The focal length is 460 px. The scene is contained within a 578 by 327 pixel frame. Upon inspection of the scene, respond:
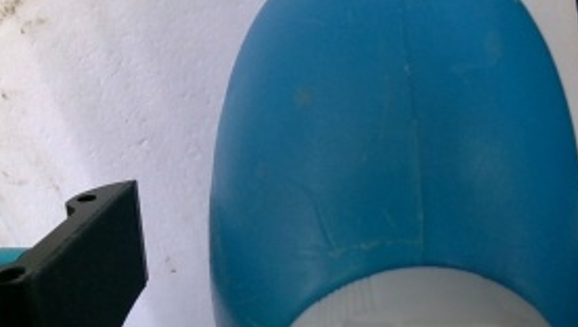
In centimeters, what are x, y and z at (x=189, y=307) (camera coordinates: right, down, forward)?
(-5.7, 8.2, 25.6)

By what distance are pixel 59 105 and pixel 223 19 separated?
0.09 metres

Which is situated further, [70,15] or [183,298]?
[183,298]

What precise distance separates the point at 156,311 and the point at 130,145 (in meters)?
0.10

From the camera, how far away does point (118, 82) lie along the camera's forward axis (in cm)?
22.5

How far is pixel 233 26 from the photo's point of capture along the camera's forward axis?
21.4 cm

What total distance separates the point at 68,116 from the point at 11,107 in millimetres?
29

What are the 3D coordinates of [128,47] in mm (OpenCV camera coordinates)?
(-76, -55, 220)

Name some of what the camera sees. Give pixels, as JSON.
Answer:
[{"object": "bottle", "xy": [394, 139]}]

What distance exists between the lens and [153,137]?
9.08 inches

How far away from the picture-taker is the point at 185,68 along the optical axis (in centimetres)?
22.1

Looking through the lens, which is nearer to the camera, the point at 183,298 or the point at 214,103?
the point at 214,103

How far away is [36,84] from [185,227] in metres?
0.10

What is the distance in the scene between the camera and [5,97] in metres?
0.23

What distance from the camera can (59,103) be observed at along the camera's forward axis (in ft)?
0.75

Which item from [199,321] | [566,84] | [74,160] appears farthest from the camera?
[199,321]

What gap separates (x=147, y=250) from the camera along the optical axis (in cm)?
24.8

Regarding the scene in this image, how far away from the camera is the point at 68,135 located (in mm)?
233
